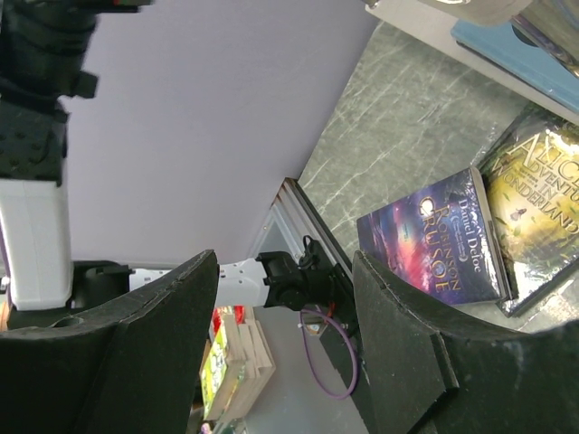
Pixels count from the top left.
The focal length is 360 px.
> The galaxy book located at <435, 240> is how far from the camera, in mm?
442 mm
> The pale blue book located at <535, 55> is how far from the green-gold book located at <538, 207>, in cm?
15.0 cm
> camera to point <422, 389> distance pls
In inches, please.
2.6 in
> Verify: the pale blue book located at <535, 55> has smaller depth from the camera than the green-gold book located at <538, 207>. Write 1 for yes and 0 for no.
1
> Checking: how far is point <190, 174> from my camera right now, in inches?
29.2 in
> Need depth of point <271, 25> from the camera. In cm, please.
61.0 cm
